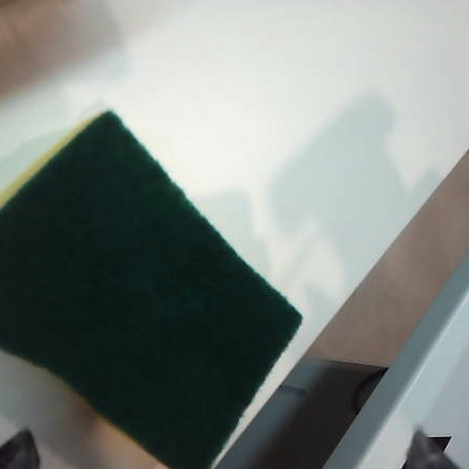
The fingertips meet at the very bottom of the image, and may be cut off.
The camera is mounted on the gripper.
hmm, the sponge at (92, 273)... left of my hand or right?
Left, no doubt.
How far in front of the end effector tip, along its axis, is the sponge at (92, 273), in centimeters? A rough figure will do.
Close to 5 centimeters.
